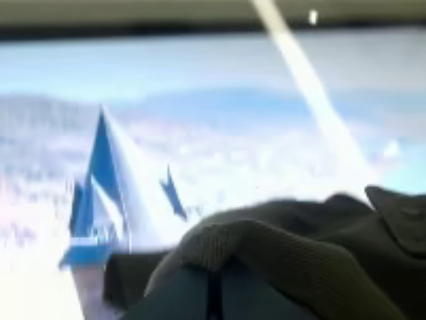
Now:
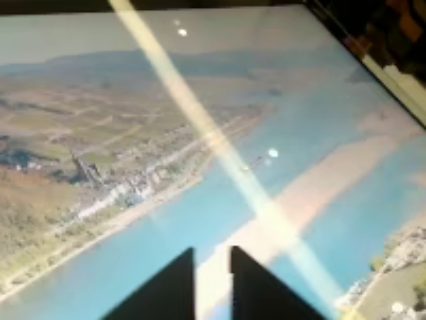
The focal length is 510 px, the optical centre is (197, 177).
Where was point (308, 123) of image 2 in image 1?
out of view
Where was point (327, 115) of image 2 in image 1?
out of view
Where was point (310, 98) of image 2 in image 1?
out of view
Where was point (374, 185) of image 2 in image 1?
out of view
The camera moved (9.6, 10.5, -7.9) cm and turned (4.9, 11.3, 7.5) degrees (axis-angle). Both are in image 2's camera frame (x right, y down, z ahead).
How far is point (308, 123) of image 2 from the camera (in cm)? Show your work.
Same point in image 1: out of view, so can't triangulate
Estimated depth ~ 105.8 cm
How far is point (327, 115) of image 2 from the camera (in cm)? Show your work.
Same point in image 1: out of view, so can't triangulate
Estimated depth ~ 109.7 cm
